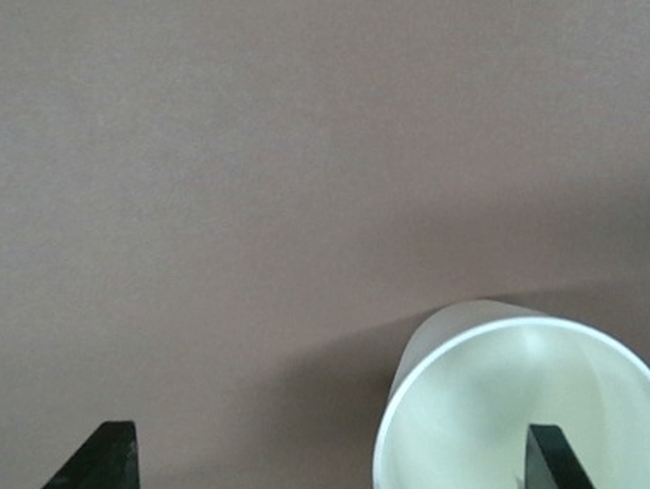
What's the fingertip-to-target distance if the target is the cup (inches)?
3.6
